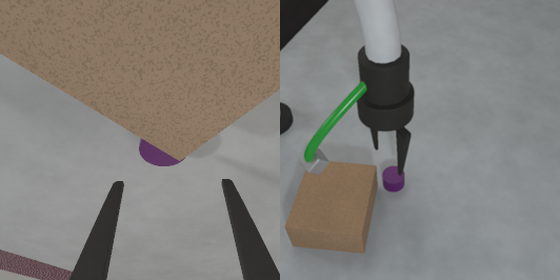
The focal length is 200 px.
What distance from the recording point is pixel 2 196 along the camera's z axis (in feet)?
0.96

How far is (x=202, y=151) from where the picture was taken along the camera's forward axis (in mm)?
198

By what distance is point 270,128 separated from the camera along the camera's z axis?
16.8cm

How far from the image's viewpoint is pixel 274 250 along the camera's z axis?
13.83 inches

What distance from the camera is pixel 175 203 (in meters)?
0.27

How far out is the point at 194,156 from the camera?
20.4 centimetres

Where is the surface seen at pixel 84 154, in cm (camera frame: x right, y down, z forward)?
(-5.2, 1.3, 22.0)

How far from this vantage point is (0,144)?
0.731 ft

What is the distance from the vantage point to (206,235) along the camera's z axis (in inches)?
12.93

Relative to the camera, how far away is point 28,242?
15.54 inches
